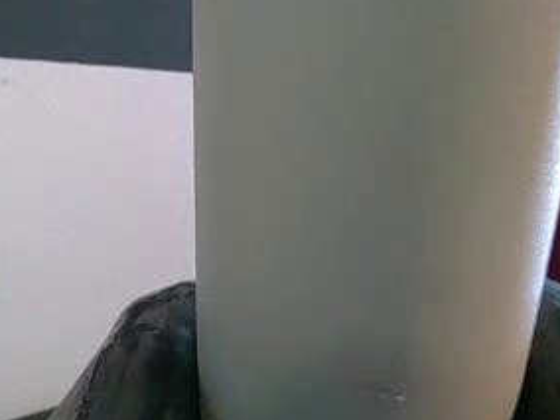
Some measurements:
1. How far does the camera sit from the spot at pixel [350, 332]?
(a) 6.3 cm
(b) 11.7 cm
(a) 6.3 cm
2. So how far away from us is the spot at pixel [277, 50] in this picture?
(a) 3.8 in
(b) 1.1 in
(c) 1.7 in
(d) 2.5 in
(d) 2.5 in
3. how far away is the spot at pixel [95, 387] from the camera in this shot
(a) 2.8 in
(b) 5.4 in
(a) 2.8 in
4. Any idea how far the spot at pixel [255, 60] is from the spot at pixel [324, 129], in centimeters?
0.8 cm
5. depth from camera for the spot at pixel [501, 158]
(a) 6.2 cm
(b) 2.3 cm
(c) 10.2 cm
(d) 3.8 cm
(a) 6.2 cm
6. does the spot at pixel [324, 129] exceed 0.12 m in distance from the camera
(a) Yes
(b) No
(b) No
